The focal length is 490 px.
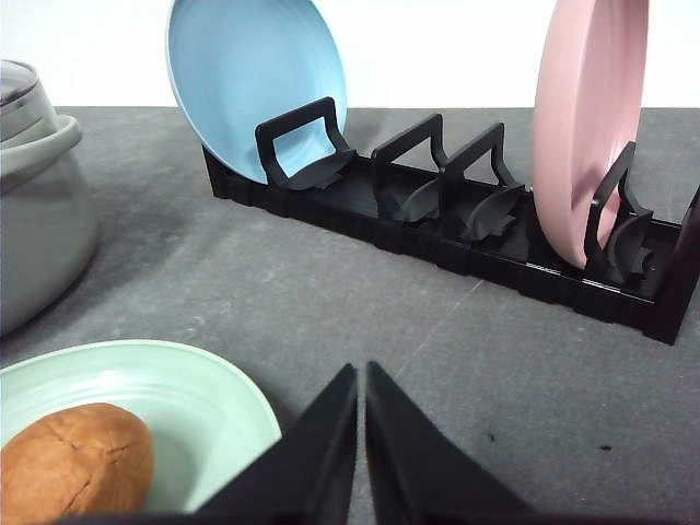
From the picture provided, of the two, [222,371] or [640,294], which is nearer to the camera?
[222,371]

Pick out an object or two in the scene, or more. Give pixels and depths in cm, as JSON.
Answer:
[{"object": "potato", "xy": [76, 461], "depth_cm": 18.3}, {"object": "blue plate", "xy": [257, 82], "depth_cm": 47.5}, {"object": "rack", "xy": [459, 224], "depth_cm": 36.6}]

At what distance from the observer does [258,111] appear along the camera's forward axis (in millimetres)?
475

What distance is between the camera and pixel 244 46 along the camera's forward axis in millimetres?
462

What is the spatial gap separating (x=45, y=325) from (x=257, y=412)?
0.631 feet

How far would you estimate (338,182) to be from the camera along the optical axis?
489mm

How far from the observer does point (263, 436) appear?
0.231 metres

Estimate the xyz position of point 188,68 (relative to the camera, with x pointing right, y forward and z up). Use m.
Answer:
(-0.141, 0.412, 0.160)

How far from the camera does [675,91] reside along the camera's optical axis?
627 mm

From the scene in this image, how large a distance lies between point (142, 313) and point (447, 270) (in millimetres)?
219

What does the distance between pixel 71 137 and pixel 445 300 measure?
253 millimetres

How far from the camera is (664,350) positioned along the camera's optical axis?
0.957 feet

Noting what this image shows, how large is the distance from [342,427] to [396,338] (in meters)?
0.221

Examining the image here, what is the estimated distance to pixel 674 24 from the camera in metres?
0.587

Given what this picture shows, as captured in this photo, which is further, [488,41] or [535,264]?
[488,41]

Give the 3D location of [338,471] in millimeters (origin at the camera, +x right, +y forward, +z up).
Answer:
(-4, 83, -35)

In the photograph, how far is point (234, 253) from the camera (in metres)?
0.403

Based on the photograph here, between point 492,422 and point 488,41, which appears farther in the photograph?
point 488,41
